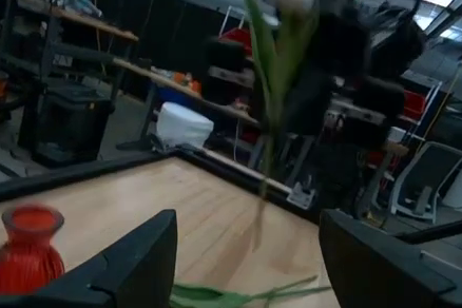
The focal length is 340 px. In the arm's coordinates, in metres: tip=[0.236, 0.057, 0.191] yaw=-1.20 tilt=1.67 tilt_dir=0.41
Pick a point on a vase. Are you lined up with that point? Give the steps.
Vase: pixel (24, 265)
Where the gripper would land, going straight down: below the image
Error right in the image ≈ -0.103 m
Error up in the image ≈ 0.098 m
Image right, in the arm's axes = (cos(yaw), sin(yaw)) = (cos(-1.20), sin(-1.20)) = (0.362, -0.932)
Image up, in the arm's axes = (-sin(yaw), cos(yaw)) = (0.932, 0.362)
Move = error right × image right + error up × image up = -0.103 × (0.362, -0.932) + 0.098 × (0.932, 0.362) = (0.054, 0.131) m
Goal = tip + move = (0.236, 0.057) + (0.054, 0.131) = (0.290, 0.188) m
Length of the move = √(0.054² + 0.131²) = 0.142 m
Lined up (within 0.02 m)? 0.142 ≥ 0.02, so no
